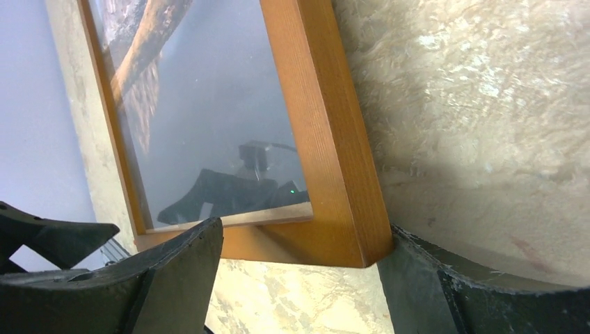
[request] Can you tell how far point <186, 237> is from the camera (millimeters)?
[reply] Approximately 109 millimeters.
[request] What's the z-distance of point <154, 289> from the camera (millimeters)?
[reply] Approximately 77 millimeters.
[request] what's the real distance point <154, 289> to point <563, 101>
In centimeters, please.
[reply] Approximately 13.2 centimeters.
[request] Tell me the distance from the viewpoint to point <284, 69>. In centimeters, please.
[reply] Approximately 12.3 centimeters.
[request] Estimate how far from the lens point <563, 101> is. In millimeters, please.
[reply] Approximately 93 millimeters.
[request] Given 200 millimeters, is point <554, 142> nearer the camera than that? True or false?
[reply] True.
